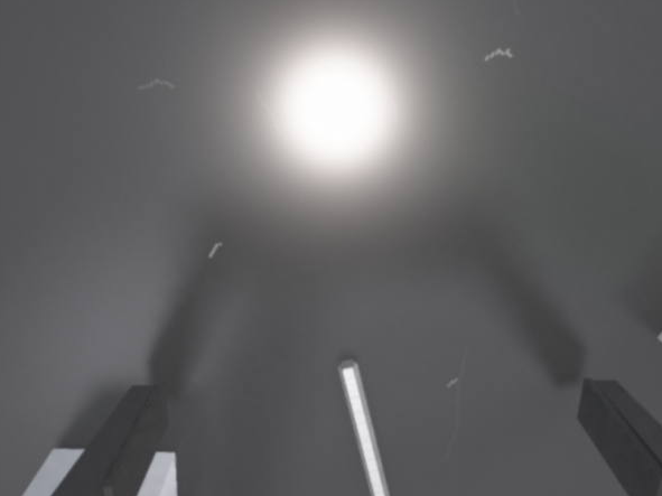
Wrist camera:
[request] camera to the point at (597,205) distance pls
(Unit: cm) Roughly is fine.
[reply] 13cm
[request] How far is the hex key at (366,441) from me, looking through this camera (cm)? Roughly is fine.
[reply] 14cm
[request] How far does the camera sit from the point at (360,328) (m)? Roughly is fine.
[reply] 0.14m
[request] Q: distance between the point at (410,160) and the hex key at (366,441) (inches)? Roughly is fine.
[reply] 3in
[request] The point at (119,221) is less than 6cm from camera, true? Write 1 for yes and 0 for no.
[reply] 0
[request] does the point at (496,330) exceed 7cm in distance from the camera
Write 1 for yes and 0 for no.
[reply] 1
